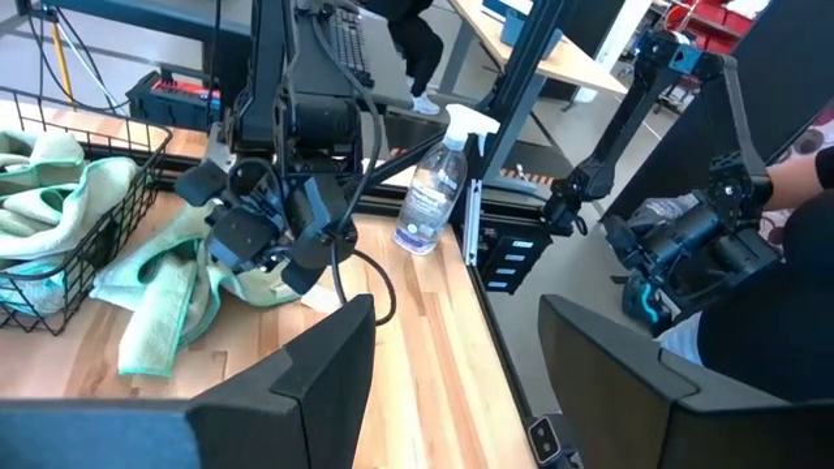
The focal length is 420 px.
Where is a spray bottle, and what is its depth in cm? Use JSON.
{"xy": [438, 181], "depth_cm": 65.1}
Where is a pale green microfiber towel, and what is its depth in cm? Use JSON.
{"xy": [163, 280], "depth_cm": 46.2}
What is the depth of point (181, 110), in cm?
165.1
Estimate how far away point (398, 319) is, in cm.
60.7
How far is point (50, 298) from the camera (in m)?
0.425
